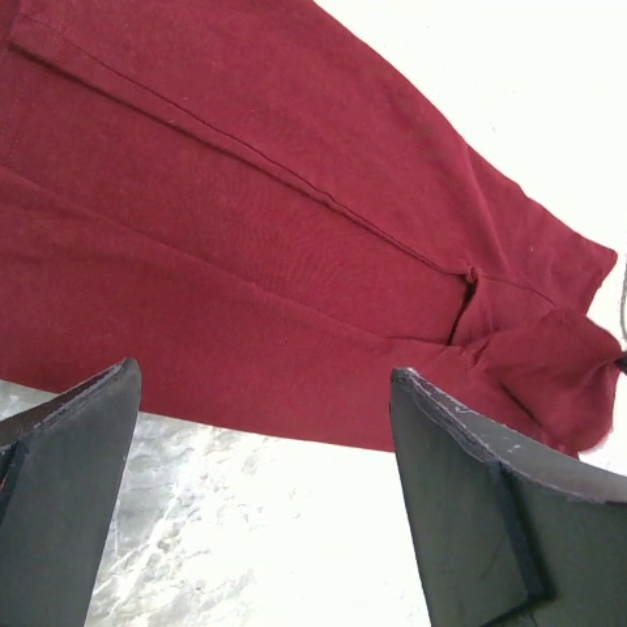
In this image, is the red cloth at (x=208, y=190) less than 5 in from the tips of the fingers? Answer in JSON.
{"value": false}
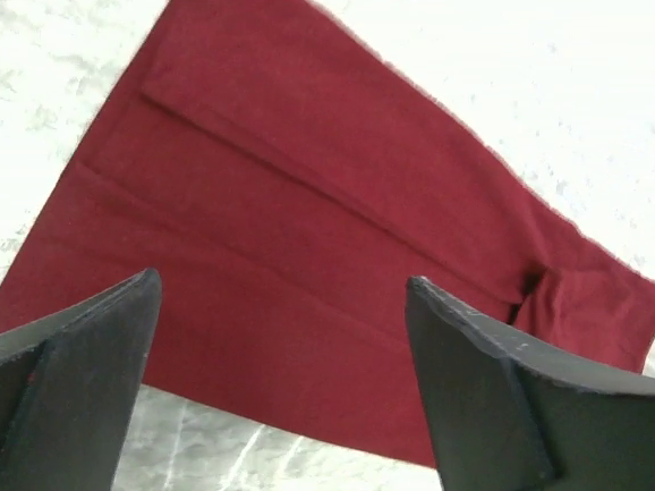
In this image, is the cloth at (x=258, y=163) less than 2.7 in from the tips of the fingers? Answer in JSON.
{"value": false}
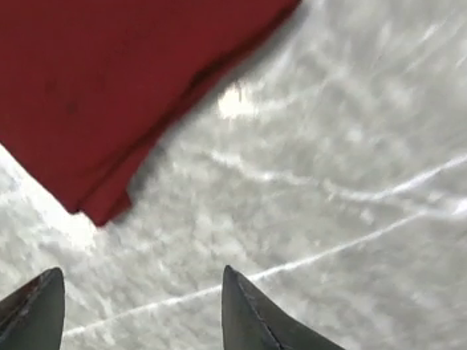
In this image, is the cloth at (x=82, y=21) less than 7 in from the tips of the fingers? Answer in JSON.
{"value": false}
